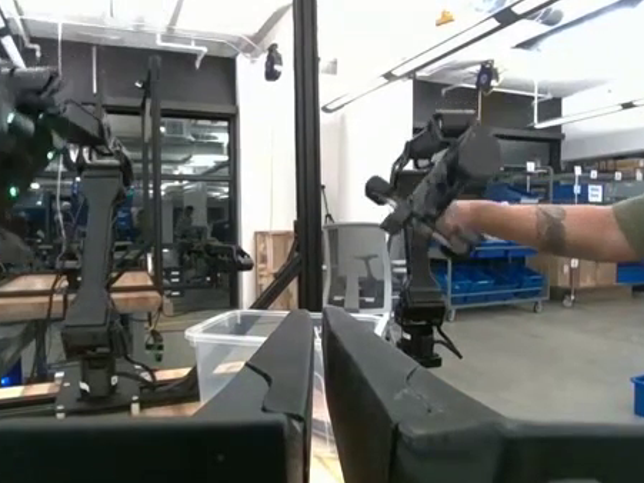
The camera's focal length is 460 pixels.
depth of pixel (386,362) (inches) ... 3.0
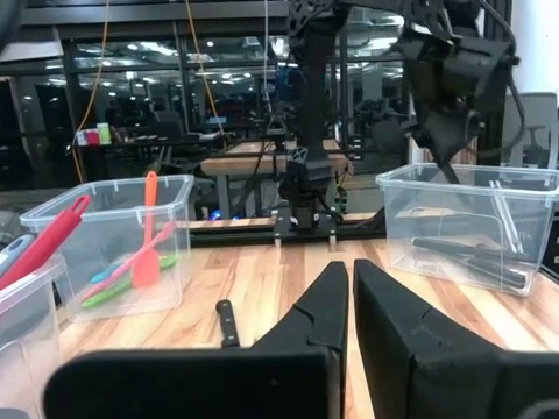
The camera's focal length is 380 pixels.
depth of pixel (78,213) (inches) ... 13.5
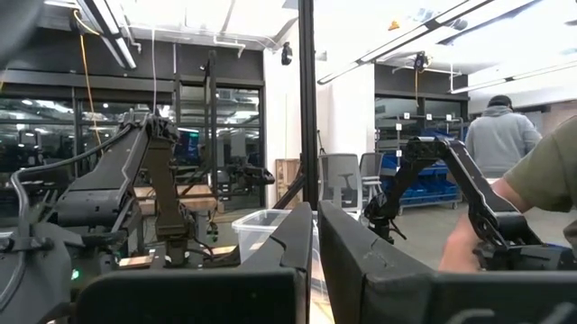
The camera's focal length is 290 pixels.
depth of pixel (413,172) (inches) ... 28.5
